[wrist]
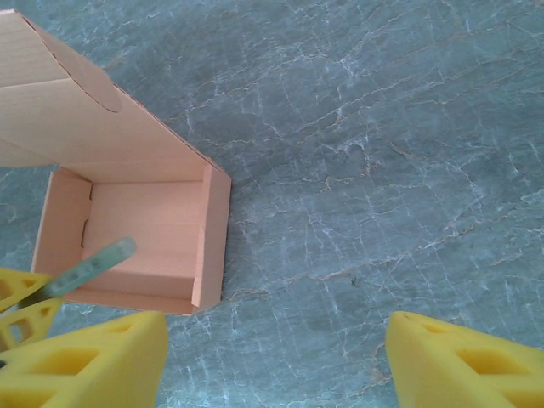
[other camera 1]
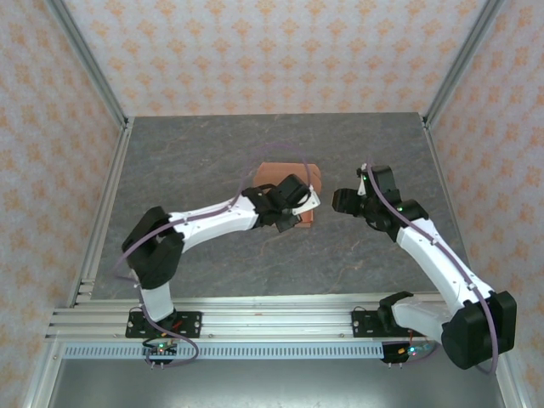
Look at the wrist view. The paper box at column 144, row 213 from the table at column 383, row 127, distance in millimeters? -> 214 millimetres
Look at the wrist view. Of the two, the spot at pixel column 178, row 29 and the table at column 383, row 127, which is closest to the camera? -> the table at column 383, row 127
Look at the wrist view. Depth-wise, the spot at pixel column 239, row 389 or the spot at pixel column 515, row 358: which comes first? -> the spot at pixel column 515, row 358
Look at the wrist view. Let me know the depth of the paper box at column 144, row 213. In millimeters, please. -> 297 millimetres
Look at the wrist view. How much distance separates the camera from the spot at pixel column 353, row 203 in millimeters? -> 247 millimetres
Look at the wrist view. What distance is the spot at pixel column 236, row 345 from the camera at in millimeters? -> 250 millimetres
